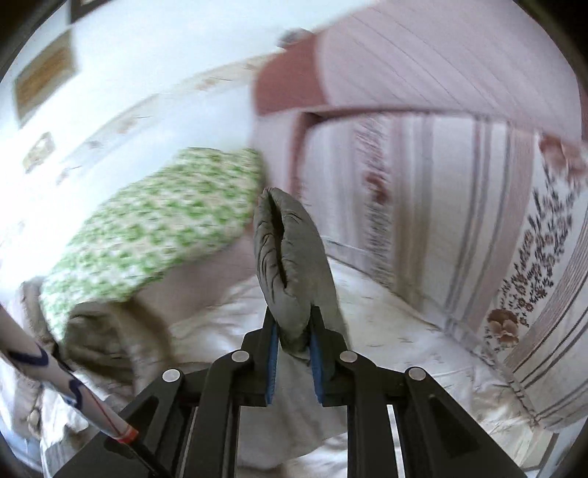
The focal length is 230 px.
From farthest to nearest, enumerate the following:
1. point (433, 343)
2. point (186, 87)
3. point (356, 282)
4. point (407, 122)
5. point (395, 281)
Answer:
1. point (186, 87)
2. point (356, 282)
3. point (395, 281)
4. point (433, 343)
5. point (407, 122)

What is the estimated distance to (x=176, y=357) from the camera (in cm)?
44.2

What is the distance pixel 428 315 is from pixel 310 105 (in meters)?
0.475

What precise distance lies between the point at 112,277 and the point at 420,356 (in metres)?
0.610

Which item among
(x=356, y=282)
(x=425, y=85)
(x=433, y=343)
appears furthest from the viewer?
(x=356, y=282)

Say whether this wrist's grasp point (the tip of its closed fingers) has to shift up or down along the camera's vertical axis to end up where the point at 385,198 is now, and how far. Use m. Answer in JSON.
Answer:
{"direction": "up", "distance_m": 0.119}

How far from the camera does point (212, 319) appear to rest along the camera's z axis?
1.692 ft

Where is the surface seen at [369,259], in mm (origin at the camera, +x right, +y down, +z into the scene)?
(148, 10, 403)

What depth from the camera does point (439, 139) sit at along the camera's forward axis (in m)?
0.186

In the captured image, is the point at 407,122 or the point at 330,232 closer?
the point at 407,122

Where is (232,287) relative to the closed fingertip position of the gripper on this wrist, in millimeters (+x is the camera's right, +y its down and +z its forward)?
(-150, 51, 440)

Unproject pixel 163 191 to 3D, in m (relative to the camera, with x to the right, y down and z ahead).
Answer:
(-0.304, -0.149, 0.466)

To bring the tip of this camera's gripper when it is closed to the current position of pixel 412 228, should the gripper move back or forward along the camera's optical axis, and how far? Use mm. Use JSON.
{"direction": "forward", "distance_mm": 152}

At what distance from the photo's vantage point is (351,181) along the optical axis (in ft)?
1.212

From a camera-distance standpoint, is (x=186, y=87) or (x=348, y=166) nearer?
(x=348, y=166)

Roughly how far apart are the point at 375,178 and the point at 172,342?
57.1 cm

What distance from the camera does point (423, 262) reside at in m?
0.281

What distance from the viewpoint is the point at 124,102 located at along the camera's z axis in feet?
1.542

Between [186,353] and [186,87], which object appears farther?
[186,87]

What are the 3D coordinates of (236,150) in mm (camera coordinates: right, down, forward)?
(-183, -350, 696)

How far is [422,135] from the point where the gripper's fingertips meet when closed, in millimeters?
248

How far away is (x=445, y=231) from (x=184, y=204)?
49.1cm

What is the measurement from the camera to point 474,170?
0.156 meters

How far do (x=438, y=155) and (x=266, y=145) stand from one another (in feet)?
1.672

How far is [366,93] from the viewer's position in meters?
0.274

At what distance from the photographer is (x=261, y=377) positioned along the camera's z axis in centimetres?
7.1

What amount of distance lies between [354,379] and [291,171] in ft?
1.727
